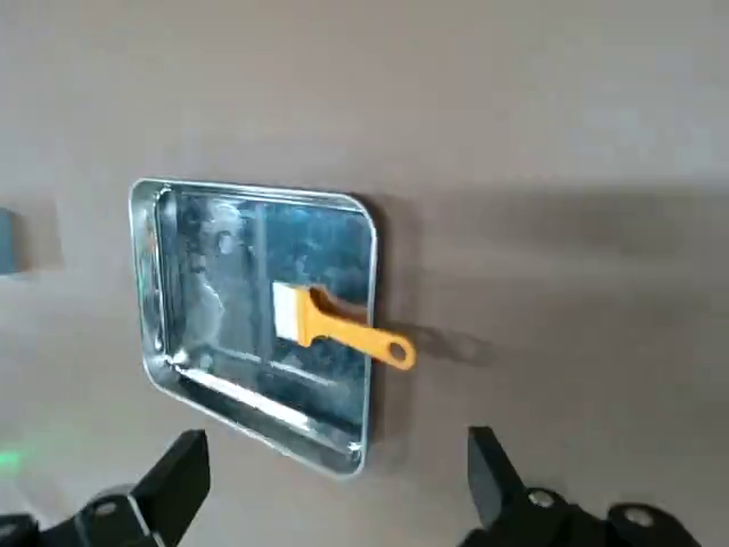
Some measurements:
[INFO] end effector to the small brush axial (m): 0.17
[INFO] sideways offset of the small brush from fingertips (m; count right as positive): -0.04
